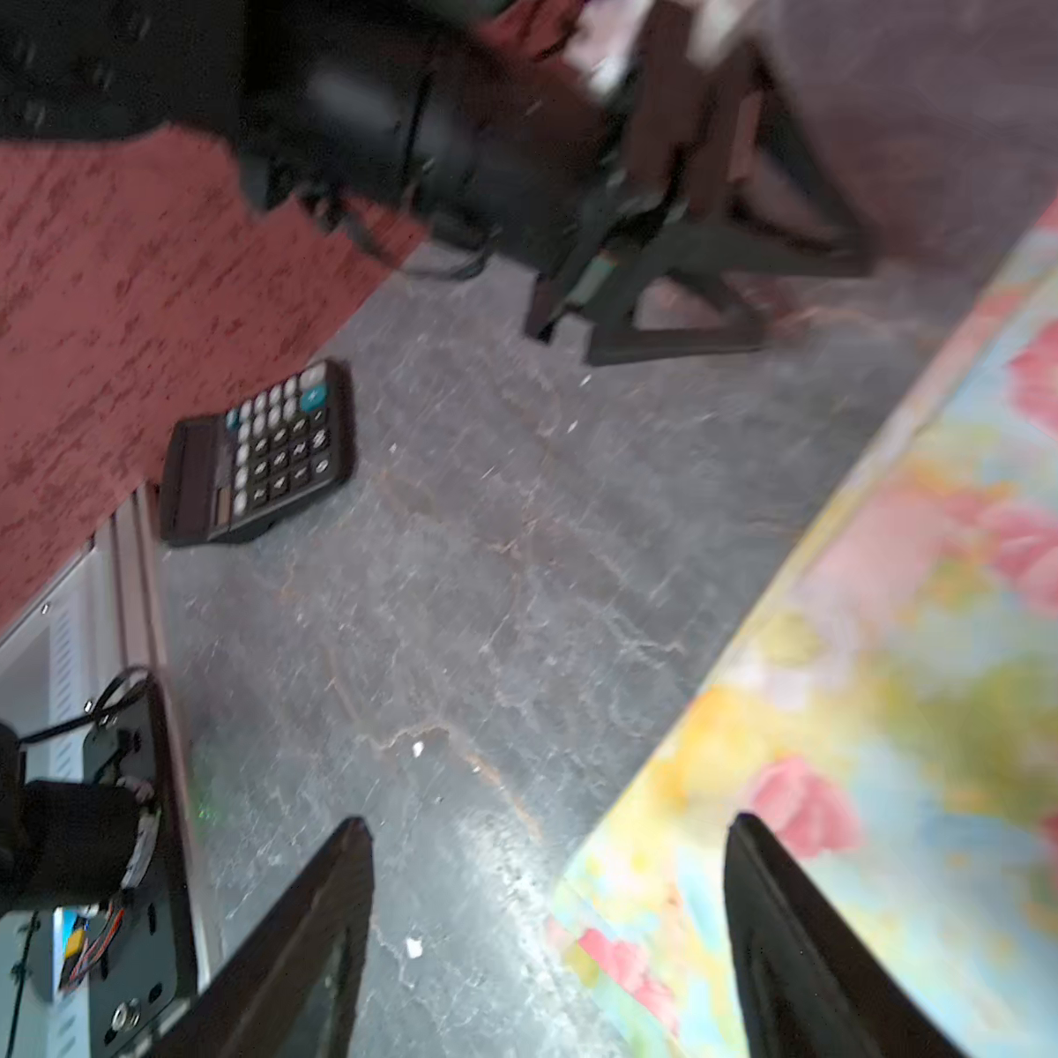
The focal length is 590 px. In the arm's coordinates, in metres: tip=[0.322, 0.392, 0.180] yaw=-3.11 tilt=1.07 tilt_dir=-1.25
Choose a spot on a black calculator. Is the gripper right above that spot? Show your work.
Black calculator: pixel (261, 452)
Where the gripper would land: (750, 879)
Gap right in the picture ≈ -0.303 m
Gap up in the picture ≈ 0.260 m
Picture right, in the arm's axes = (cos(yaw), sin(yaw)) = (cos(-3.11), sin(-3.11)) = (-1.000, -0.032)
Picture up, in the arm's axes = (-sin(yaw), cos(yaw)) = (0.032, -1.000)
Move = gap right · picture right + gap up · picture up = -0.303 · (-1.000, -0.032) + 0.260 · (0.032, -1.000) = (0.311, -0.250) m
Goal = tip + move = (0.322, 0.392) + (0.311, -0.250) = (0.633, 0.142) m
Length of the move = √(0.311² + (-0.250)²) = 0.399 m
Lined up (within 0.02 m)? 0.399 ≥ 0.02, so no
